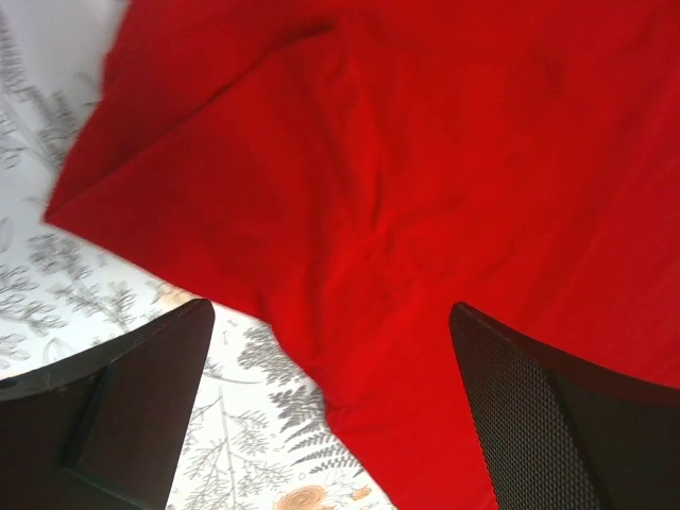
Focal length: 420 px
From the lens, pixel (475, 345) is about 4.9 inches away.
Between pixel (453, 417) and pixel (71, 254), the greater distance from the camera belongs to pixel (453, 417).
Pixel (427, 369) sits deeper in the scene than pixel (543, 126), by 3.1 inches.
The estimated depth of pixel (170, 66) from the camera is 5.0 inches.
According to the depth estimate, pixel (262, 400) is 9.5 inches from the camera.
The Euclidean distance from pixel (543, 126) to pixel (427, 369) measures 6.3 inches.
